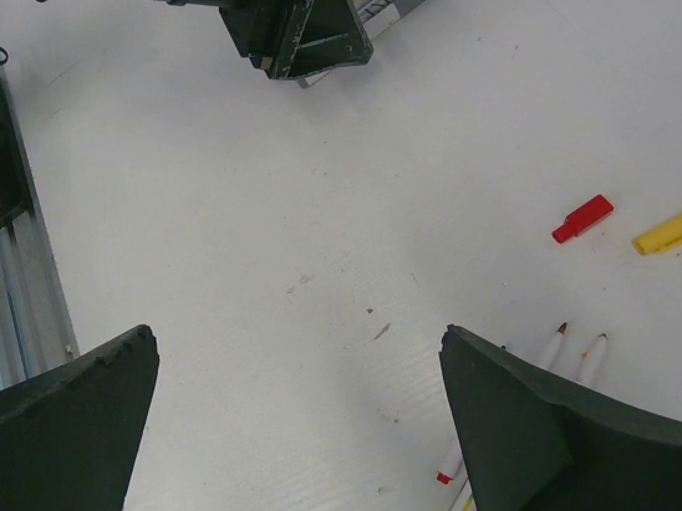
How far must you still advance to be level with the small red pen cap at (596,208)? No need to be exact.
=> 5 in forward.
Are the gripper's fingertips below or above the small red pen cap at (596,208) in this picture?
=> The gripper's fingertips appear below the small red pen cap at (596,208) in the picture.
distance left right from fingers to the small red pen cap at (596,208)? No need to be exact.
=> Close to 7 in to the right.
